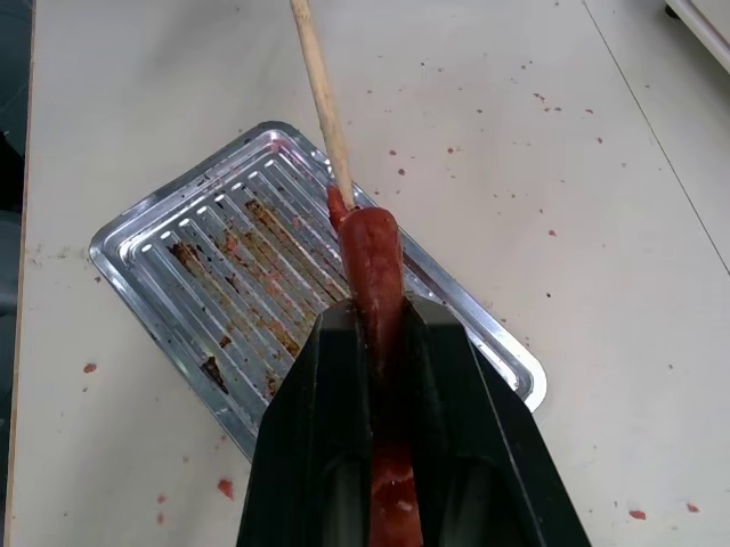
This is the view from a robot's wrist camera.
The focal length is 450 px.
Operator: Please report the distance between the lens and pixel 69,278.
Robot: I'd say 9.2 inches.
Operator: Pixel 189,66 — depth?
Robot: Maybe 11.6 inches.
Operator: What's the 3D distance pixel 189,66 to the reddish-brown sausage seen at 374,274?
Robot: It's about 10.7 inches.
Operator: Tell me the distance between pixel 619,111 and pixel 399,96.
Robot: My estimate is 6.0 inches.
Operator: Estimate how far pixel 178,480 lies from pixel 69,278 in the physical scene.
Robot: Roughly 4.7 inches in a straight line.
